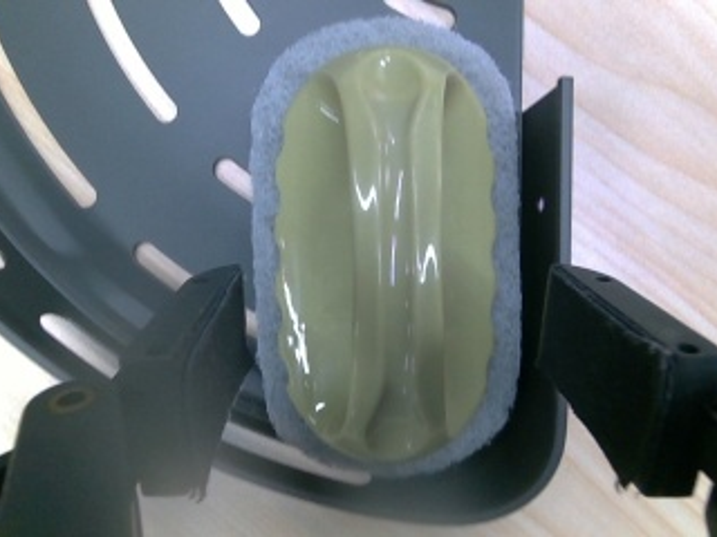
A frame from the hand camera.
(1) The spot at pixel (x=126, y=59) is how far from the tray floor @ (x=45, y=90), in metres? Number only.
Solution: 0.030
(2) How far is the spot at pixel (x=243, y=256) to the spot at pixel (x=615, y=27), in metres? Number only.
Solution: 0.148
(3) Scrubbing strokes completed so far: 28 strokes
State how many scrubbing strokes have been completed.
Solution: 28 scrubbing strokes have been completed so far.
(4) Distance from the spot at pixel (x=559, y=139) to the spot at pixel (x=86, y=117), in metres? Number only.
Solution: 0.153
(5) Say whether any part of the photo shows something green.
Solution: Yes, there is.
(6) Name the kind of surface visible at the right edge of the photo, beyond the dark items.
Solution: A light wood-grain surface
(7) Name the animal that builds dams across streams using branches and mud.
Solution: The beaver
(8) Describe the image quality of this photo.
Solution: The photo is slightly soft and grainy, with bright light and shiny reflections.
